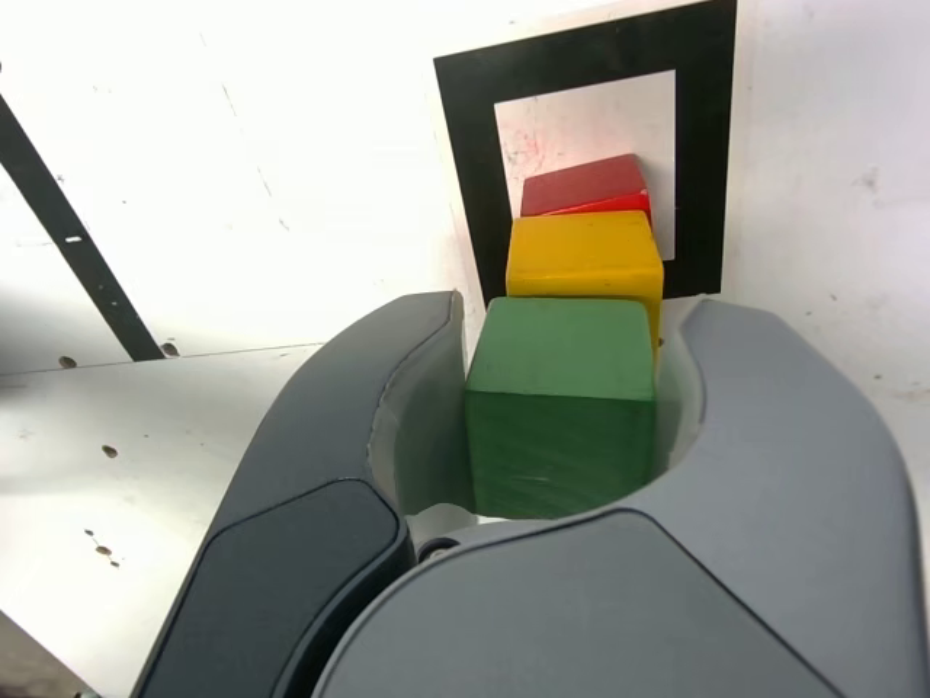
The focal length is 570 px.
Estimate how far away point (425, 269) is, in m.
0.242
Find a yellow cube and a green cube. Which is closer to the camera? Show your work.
Yellow cube: at (576, 255), depth ≈ 15.4 cm
Green cube: at (560, 388), depth ≈ 11.5 cm
Comparison: 11.5 < 15.4
Closer: green cube
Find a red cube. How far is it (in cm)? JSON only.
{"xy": [605, 185], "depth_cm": 18.5}
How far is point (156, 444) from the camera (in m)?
0.332
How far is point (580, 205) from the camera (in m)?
0.176
